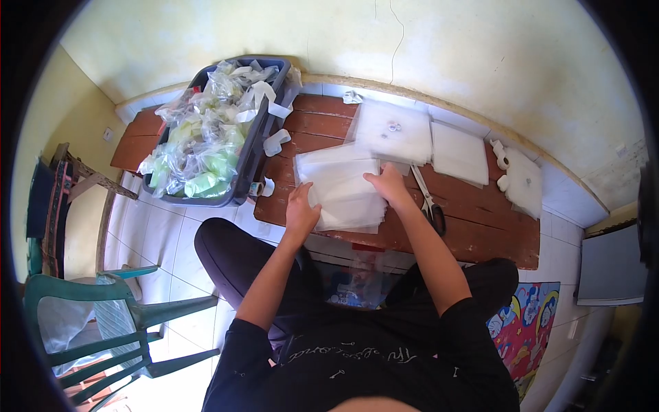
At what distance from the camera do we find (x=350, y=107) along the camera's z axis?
594 millimetres

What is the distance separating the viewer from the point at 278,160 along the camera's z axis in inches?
22.25

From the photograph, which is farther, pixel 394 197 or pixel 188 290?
pixel 188 290

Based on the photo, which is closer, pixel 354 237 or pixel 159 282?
pixel 354 237

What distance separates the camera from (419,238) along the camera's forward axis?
14.48 inches

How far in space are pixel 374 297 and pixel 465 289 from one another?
459 millimetres

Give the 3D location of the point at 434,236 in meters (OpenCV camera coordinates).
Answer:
(0.186, 0.042, 0.352)

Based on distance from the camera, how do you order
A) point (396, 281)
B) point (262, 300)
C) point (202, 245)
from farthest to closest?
point (396, 281), point (202, 245), point (262, 300)

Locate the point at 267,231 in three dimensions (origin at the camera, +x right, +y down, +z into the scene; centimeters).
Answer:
(-26.2, 6.9, 81.5)

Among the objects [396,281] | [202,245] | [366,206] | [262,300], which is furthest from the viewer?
[396,281]

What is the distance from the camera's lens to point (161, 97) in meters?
0.643

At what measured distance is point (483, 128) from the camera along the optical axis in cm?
54.5

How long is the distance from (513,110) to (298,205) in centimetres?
75.5

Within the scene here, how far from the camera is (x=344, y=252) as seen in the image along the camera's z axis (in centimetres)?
78.7

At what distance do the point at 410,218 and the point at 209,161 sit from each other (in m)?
0.441

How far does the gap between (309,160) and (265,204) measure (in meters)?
0.165

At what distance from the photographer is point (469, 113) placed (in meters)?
0.539

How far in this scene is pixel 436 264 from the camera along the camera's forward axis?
33.4cm

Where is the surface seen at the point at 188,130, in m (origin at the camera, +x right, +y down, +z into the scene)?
(-0.379, -0.219, 0.426)

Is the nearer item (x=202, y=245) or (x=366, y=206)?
(x=202, y=245)

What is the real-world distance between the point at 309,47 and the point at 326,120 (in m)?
0.246

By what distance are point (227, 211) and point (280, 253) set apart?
0.577 m

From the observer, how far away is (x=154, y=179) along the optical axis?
1.365 ft
